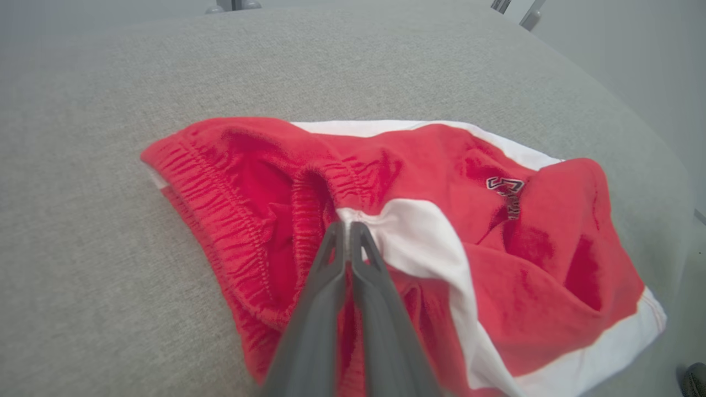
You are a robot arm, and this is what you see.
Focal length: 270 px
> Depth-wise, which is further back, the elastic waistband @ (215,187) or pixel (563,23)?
pixel (563,23)
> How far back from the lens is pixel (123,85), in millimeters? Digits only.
171
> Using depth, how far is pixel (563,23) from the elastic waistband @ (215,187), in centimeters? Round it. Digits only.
121
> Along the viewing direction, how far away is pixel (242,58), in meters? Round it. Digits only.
0.21
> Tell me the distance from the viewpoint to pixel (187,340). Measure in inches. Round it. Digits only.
4
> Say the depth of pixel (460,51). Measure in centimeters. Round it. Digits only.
31
